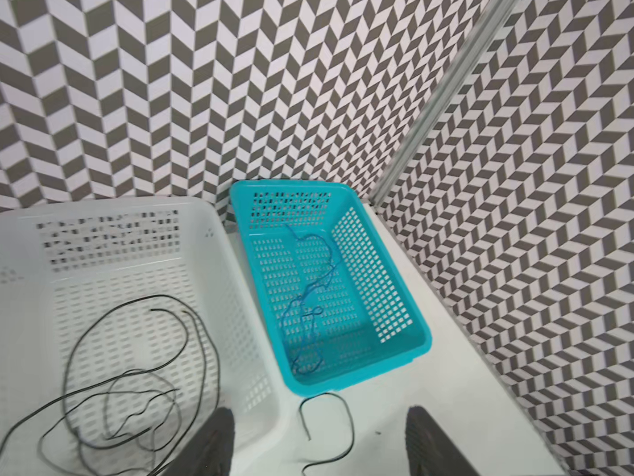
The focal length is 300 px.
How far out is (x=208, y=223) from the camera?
1.525ft

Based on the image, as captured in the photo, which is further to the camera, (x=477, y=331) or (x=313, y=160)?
(x=477, y=331)

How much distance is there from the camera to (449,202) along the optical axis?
704 millimetres

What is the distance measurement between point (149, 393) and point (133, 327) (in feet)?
0.296

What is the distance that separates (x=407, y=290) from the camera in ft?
1.707

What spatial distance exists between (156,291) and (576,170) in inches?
28.28

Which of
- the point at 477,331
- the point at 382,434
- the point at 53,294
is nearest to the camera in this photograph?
the point at 53,294

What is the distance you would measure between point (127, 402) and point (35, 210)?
0.827 feet

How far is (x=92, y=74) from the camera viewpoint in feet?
1.044

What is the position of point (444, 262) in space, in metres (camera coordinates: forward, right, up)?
(0.744, 0.315, -0.057)

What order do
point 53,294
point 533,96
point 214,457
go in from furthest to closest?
1. point 533,96
2. point 53,294
3. point 214,457

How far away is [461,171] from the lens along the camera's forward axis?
2.202 ft

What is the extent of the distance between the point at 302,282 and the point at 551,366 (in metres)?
0.520

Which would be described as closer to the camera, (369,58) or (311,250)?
(369,58)

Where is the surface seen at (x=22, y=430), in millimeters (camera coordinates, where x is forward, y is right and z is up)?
(294, -302, -184)

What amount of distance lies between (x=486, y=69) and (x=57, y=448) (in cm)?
85.3

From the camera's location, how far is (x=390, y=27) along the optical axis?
469 mm

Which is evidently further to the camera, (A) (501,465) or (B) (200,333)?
(A) (501,465)

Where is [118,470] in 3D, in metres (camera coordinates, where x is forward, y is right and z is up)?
(0.324, -0.225, -0.245)

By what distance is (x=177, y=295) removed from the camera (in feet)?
1.553

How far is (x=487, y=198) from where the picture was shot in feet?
2.098

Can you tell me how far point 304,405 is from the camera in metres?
0.454

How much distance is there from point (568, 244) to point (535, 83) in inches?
10.78
